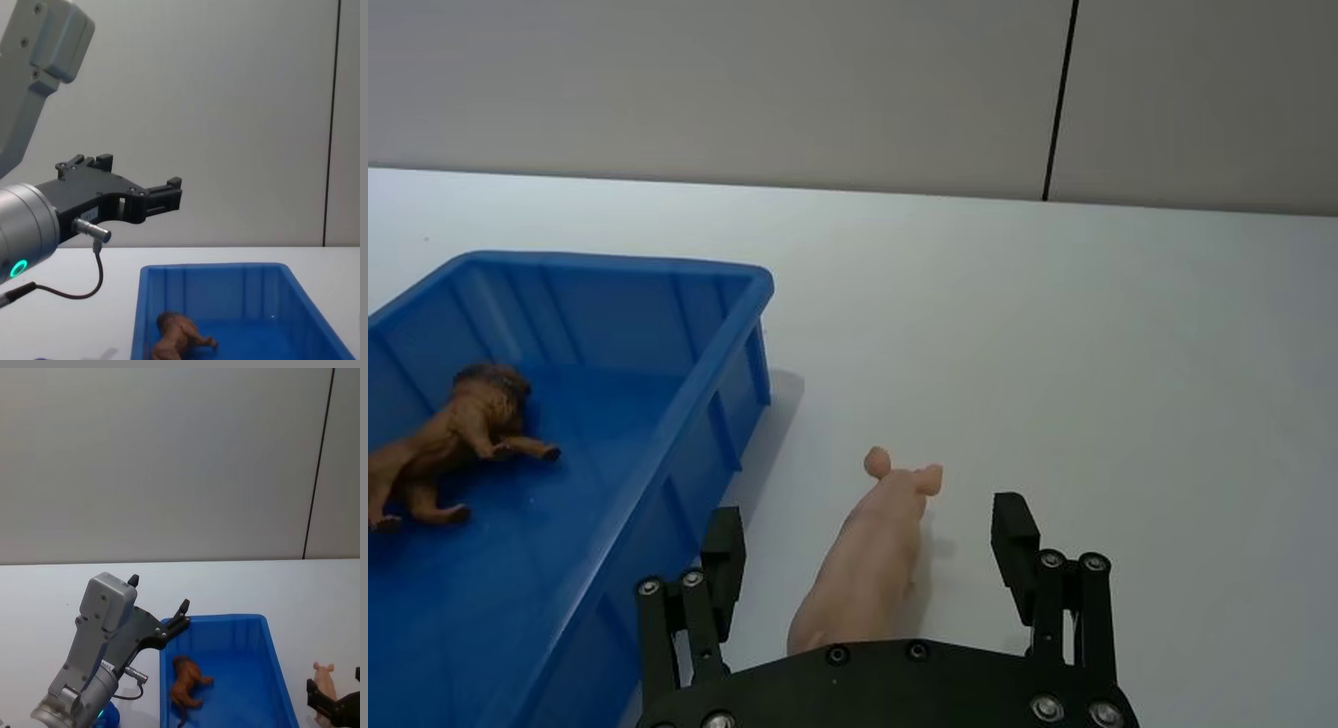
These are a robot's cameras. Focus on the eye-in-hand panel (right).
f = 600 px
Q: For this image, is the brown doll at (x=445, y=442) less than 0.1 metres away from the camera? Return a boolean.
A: false
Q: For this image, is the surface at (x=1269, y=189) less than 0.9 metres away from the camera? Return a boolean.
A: true
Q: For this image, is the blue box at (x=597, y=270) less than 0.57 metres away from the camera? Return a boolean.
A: true
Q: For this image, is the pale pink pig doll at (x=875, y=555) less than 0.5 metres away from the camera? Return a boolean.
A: true
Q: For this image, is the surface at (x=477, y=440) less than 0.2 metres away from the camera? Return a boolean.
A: false
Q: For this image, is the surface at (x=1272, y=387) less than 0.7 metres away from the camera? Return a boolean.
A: true
